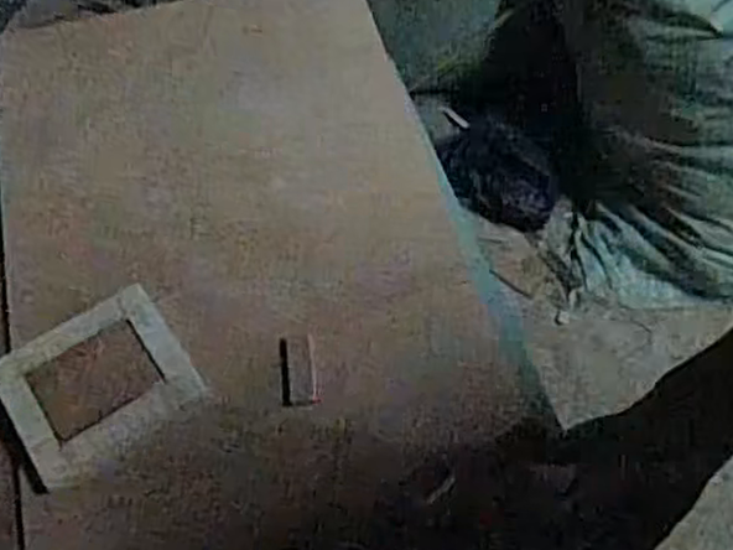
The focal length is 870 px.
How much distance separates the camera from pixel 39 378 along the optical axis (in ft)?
1.86

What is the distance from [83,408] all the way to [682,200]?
99.5 cm

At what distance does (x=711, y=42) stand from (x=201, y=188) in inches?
30.04

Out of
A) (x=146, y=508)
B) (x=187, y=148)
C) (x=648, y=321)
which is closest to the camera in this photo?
(x=146, y=508)

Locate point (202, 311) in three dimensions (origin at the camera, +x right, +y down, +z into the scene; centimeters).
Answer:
(-11.5, 2.6, 60.6)

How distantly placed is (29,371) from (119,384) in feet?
0.20

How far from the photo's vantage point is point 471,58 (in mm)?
1371

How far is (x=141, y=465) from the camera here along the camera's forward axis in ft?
1.80

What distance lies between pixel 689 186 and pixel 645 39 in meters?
0.23

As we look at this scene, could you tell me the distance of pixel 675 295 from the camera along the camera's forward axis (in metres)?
1.39

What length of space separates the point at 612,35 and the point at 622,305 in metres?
0.43

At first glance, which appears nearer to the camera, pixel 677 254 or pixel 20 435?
pixel 20 435

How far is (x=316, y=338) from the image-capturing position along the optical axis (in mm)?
615

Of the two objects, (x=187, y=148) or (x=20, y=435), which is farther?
(x=187, y=148)

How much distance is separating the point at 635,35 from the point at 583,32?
7.4 centimetres

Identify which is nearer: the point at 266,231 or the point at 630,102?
the point at 266,231

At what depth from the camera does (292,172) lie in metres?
0.68

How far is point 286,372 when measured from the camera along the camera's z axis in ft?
1.96

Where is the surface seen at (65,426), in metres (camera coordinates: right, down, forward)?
(-0.194, 0.098, 0.555)

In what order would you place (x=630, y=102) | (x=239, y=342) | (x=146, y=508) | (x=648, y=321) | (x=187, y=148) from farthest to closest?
1. (x=648, y=321)
2. (x=630, y=102)
3. (x=187, y=148)
4. (x=239, y=342)
5. (x=146, y=508)

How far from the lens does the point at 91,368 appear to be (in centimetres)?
57.5

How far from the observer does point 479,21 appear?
133.9 centimetres

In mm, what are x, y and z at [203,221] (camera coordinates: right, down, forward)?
(-121, -40, 643)
